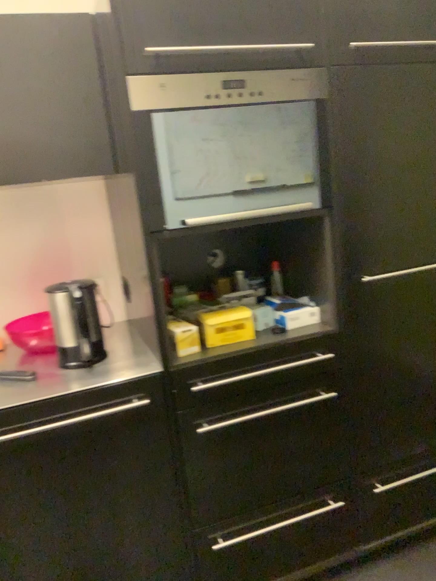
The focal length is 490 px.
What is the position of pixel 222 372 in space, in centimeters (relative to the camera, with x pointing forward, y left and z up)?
(139, -2, -25)

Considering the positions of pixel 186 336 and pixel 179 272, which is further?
pixel 179 272

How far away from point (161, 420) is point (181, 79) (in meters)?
0.91

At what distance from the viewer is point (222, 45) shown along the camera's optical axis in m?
1.24

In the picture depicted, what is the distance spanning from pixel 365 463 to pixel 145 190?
1175 mm

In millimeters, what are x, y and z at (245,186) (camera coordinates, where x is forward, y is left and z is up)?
(1343, -78, 270)

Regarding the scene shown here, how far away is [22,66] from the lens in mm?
1328

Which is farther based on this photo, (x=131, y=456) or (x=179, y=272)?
(x=179, y=272)

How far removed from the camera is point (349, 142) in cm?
141

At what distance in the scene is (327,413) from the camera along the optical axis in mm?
1548

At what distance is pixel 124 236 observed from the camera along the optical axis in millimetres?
1655

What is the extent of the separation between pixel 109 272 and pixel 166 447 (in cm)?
73

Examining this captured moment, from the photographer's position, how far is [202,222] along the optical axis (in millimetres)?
1297

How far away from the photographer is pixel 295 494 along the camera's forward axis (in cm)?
157

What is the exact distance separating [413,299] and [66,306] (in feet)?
3.47

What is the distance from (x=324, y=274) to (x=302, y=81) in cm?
58

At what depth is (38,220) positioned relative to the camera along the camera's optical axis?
173cm

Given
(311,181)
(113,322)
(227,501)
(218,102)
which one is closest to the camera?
(218,102)

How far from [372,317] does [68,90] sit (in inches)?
45.0

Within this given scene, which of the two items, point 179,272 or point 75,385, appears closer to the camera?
point 75,385

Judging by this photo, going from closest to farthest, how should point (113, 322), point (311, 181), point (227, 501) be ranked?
point (311, 181) < point (227, 501) < point (113, 322)

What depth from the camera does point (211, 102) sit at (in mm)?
1264

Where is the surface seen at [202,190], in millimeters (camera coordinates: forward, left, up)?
(1310, 40, 252)
